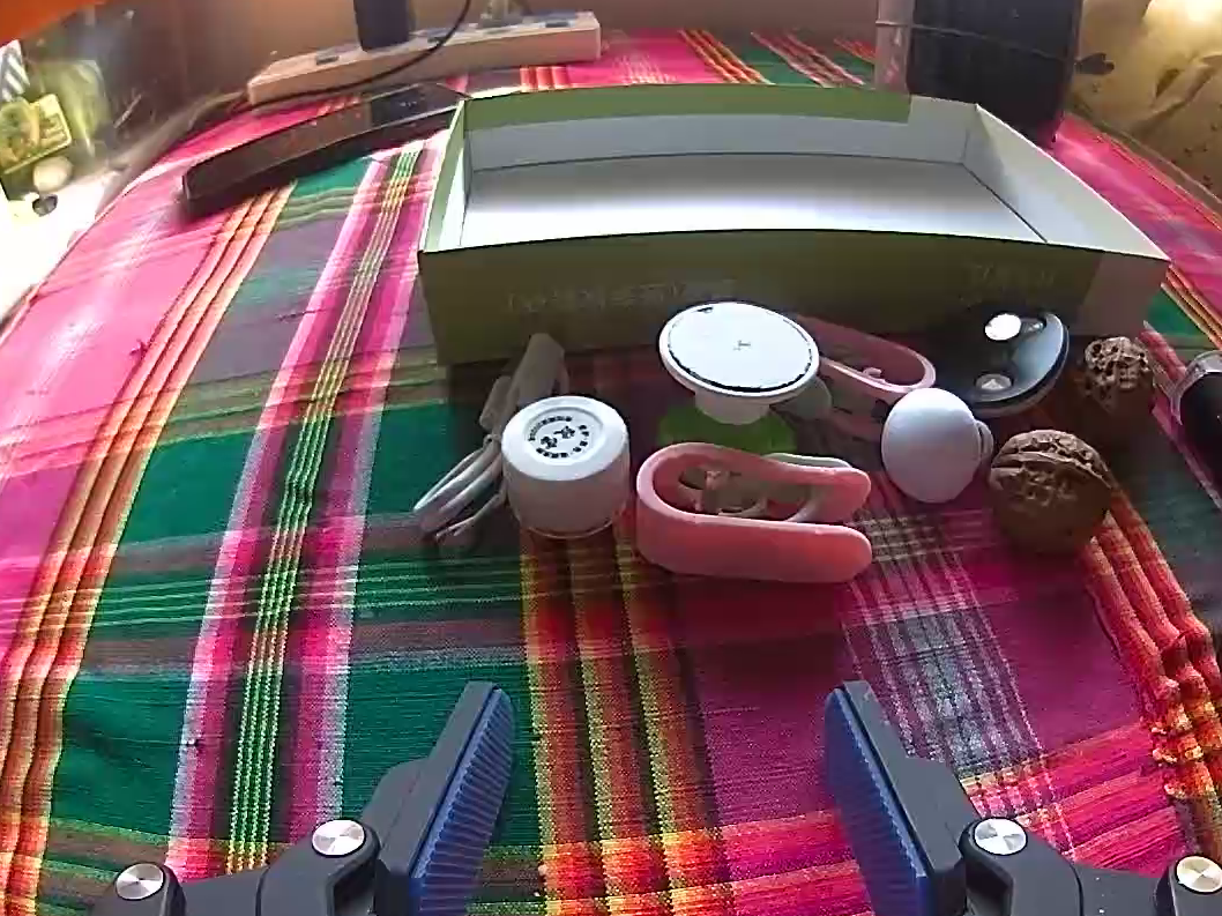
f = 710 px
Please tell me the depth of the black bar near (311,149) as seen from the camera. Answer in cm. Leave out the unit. 28.5
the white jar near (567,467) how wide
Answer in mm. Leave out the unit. 26
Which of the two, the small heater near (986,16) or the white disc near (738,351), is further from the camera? small heater
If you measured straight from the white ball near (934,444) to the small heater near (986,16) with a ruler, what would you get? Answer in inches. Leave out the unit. 12.0
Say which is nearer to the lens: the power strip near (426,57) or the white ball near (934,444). white ball
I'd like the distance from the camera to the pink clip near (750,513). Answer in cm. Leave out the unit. 14.0
